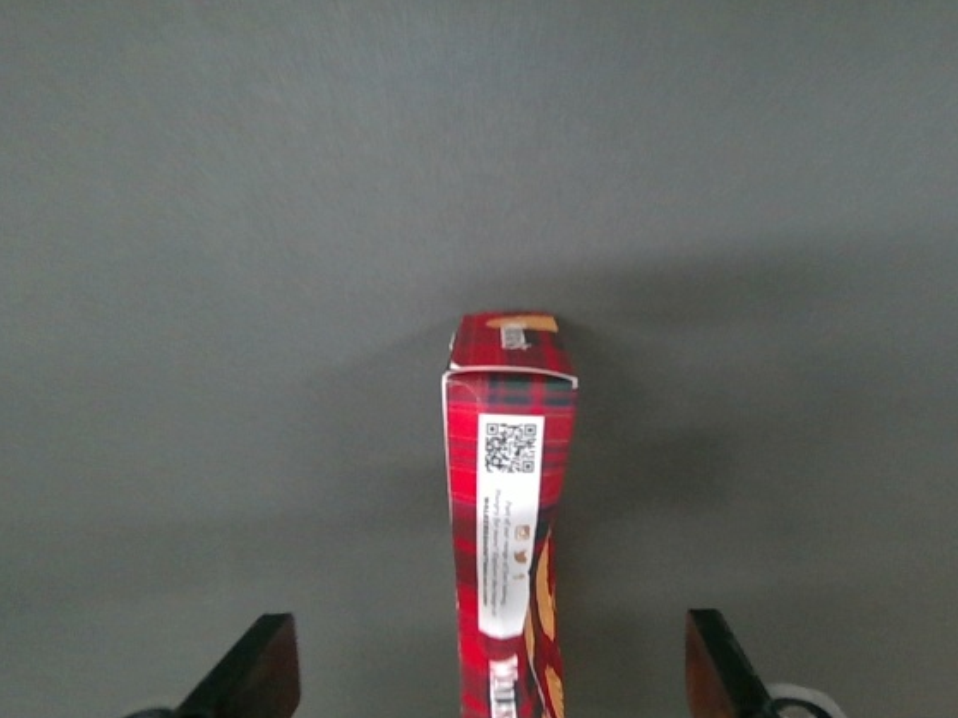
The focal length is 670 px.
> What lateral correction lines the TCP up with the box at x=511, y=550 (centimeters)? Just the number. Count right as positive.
+0.5
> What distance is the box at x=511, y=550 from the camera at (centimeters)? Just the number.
20.9
